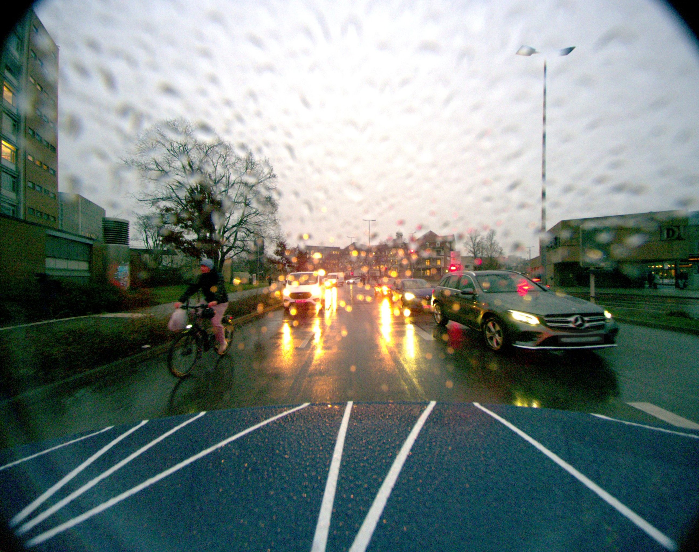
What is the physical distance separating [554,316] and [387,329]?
453 centimetres

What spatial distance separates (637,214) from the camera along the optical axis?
24595 mm

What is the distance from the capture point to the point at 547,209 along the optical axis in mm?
11611

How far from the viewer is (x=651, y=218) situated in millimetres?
24109

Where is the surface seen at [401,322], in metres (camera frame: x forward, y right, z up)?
(8.85, 1.83, -1.58)

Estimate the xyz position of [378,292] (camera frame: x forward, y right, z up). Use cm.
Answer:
(1979, 224, -114)

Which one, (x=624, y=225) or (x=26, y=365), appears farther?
(x=624, y=225)

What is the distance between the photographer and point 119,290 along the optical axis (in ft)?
37.7

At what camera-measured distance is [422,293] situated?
10.7m

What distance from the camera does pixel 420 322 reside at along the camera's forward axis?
29.1 feet

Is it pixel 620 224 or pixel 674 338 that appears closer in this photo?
pixel 674 338

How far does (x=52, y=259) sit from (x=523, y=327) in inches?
1100

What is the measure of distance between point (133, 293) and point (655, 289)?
4322cm

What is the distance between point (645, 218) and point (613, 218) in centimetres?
226

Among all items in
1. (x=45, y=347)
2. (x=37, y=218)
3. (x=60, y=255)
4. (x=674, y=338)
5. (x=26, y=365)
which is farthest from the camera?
(x=37, y=218)

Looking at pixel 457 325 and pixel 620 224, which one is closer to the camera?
pixel 457 325

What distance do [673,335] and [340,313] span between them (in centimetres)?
1002

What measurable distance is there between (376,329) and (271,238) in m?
28.1

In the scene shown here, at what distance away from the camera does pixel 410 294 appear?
1067 centimetres

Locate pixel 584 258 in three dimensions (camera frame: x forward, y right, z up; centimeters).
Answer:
(939, 895, 77)

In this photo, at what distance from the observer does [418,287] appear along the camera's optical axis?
34.0 ft

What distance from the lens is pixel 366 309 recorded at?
12592mm

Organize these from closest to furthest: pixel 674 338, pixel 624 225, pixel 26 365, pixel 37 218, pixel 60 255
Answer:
pixel 26 365 → pixel 674 338 → pixel 60 255 → pixel 624 225 → pixel 37 218
